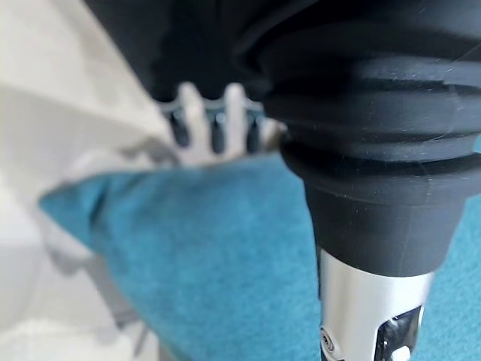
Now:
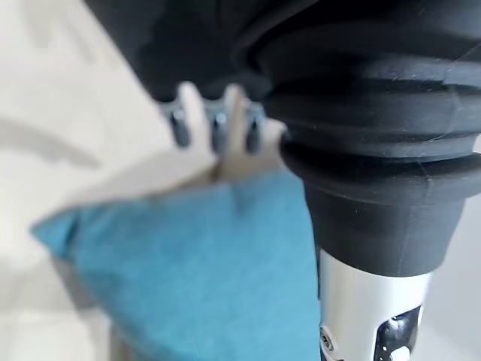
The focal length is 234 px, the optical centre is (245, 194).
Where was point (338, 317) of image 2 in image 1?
on the gripper
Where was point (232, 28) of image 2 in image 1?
on the gripper
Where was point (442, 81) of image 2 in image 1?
on the gripper
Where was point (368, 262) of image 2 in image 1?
on the gripper
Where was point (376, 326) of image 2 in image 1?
on the gripper
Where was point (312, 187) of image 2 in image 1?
on the gripper
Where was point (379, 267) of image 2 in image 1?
on the gripper
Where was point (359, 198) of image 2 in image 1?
on the gripper
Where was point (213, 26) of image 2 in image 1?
on the gripper
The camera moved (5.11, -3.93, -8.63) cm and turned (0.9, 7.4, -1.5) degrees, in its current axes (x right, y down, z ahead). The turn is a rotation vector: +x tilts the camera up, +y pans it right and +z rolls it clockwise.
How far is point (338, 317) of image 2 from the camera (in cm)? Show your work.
In image 1: it moves with the camera, so can't triangulate
Estimated depth ≈ 8.6 cm
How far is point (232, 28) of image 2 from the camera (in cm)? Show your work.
In image 1: it moves with the camera, so can't triangulate
Estimated depth ≈ 6.3 cm
